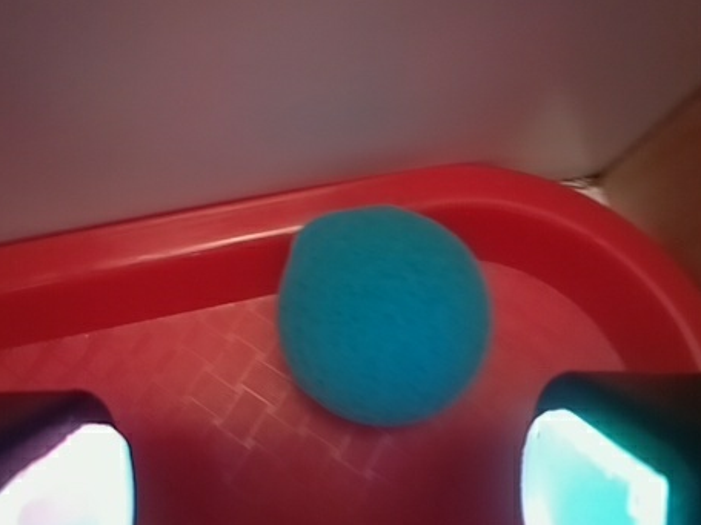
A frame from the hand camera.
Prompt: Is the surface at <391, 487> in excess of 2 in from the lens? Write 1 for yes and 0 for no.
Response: 1

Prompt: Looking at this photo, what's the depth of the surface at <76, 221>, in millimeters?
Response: Looks like 104 mm.

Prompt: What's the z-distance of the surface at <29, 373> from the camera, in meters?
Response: Approximately 0.107 m.

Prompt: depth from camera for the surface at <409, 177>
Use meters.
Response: The surface at <409, 177> sits about 0.117 m away.

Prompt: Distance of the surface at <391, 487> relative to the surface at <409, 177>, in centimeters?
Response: My estimate is 6.9 cm.

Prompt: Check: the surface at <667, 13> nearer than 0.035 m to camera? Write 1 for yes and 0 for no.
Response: 0

